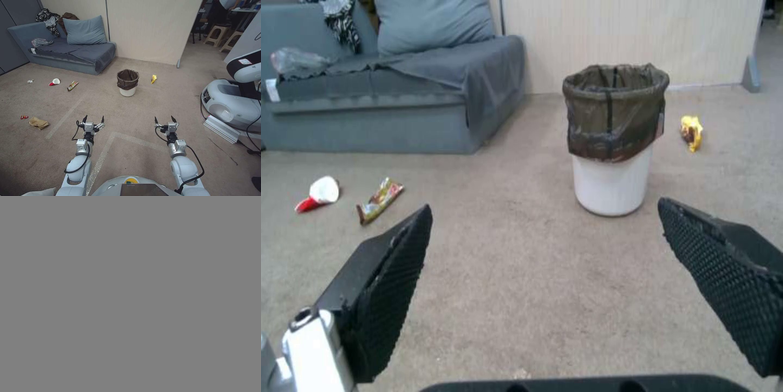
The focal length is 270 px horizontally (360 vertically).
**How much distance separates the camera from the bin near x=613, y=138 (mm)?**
646 mm

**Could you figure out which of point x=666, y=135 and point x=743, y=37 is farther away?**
Point x=743, y=37

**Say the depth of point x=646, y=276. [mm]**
575 mm

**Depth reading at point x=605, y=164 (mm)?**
692 mm

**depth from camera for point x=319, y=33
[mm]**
1701 mm

